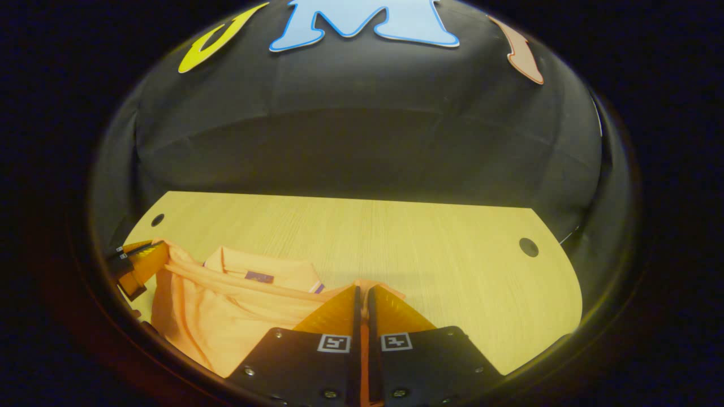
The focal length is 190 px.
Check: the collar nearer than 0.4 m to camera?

Yes.

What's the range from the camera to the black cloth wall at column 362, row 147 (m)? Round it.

Around 0.28 m.

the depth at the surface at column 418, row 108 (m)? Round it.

Around 0.24 m.

